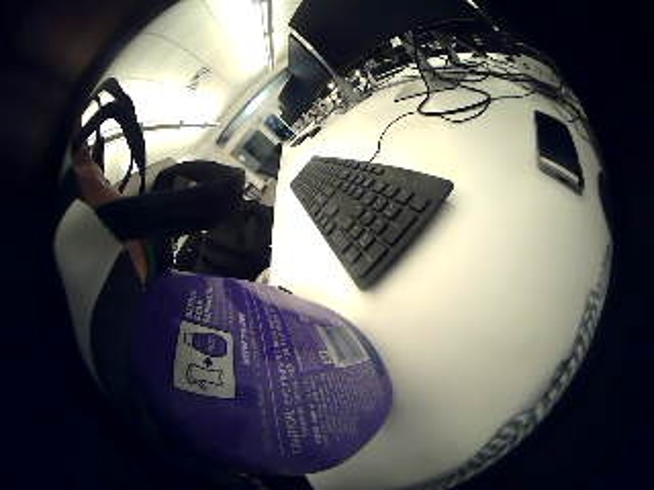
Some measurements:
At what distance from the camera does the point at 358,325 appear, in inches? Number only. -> 5.2
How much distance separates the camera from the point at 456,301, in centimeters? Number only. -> 9.0
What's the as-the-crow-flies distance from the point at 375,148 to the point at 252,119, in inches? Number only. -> 182.2
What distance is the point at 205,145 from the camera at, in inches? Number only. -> 134.0
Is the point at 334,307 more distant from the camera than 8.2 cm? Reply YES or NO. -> YES
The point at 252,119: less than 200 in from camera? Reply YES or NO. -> YES
